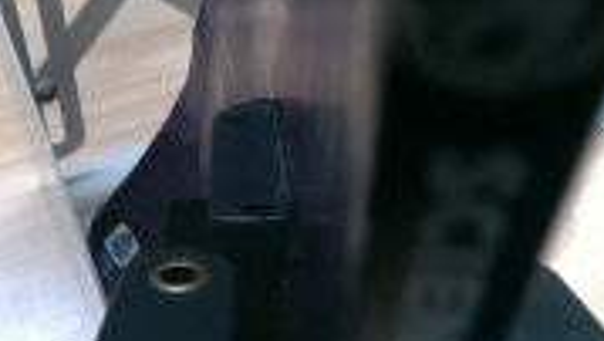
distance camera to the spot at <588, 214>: 329 millimetres.
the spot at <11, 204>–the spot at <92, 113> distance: 54 millimetres.
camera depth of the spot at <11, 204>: 289 millimetres.
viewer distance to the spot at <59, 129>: 280 millimetres.
